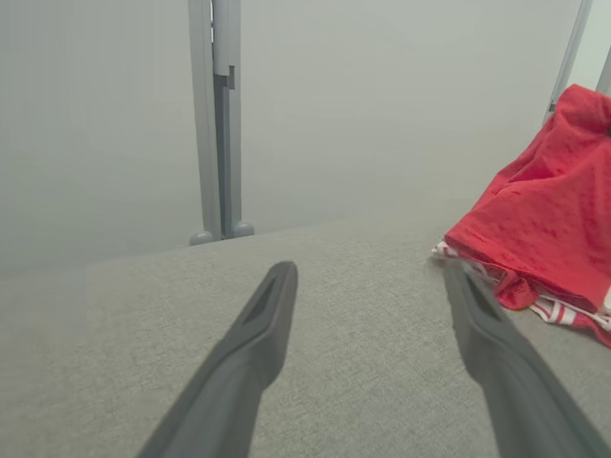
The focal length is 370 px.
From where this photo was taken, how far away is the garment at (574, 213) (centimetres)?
28.9 centimetres

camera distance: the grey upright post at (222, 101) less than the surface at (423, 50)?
yes

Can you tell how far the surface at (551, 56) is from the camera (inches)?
35.4 inches

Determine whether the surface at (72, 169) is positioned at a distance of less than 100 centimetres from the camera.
yes

